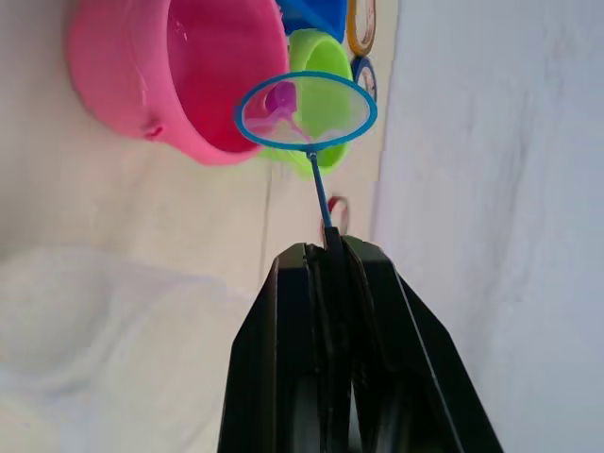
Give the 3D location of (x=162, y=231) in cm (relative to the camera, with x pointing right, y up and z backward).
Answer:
(-11.2, -0.6, -29.6)

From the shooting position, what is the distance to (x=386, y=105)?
28.23 inches

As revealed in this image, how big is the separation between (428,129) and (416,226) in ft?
0.651

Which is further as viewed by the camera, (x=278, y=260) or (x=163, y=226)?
(x=163, y=226)

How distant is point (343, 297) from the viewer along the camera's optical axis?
0.232 feet

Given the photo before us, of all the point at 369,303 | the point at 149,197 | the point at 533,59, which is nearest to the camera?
the point at 369,303

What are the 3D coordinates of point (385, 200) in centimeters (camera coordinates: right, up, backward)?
(18.0, 5.1, -80.0)

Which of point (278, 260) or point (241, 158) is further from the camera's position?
point (241, 158)

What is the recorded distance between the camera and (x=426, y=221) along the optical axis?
76.1 centimetres

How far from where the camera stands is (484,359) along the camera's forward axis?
0.743 meters

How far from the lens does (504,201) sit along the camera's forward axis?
678 millimetres

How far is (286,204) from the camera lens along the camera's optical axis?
455 mm

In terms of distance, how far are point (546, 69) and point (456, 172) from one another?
0.220 meters

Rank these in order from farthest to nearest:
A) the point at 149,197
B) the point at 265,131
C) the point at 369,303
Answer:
the point at 149,197, the point at 265,131, the point at 369,303

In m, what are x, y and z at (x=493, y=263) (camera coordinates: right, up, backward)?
(0.368, -0.077, -0.705)

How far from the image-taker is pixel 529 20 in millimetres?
611

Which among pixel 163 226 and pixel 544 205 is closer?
pixel 163 226

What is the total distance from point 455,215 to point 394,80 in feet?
0.985

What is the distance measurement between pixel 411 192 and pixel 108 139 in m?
0.634

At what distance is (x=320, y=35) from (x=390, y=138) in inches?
18.90

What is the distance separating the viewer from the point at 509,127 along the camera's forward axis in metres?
0.653

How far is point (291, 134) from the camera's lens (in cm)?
19.7
